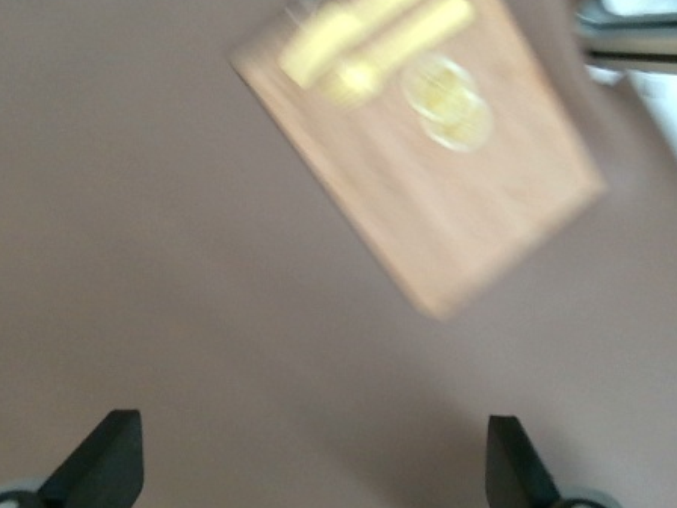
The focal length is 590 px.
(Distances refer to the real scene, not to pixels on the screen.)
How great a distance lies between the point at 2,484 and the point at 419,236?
488 mm

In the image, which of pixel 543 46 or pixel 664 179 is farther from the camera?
pixel 664 179

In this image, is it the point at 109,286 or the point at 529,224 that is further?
the point at 529,224

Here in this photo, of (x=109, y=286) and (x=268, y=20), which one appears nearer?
(x=268, y=20)

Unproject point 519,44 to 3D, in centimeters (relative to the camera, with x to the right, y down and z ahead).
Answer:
(17.8, -20.6, 56.0)

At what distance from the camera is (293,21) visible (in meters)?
0.515

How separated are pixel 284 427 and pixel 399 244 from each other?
0.238m

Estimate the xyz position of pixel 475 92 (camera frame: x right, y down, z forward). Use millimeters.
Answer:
(134, -158, 563)

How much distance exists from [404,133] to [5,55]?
35.2cm

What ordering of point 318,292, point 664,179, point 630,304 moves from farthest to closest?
point 630,304, point 664,179, point 318,292

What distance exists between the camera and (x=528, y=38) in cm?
56.6

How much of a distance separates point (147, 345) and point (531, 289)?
418mm

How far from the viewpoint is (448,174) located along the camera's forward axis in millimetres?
587

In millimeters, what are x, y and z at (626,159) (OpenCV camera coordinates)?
(320, -105, 636)

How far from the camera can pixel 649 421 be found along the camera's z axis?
77.4cm

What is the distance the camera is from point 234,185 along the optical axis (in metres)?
0.555

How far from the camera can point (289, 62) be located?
516 mm

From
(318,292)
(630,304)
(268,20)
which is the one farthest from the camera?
(630,304)

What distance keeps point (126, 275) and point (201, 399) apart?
15.6cm

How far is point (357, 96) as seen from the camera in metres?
0.532

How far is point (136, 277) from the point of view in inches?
22.23

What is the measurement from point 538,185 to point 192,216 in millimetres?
358

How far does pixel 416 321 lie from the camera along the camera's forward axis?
644 millimetres
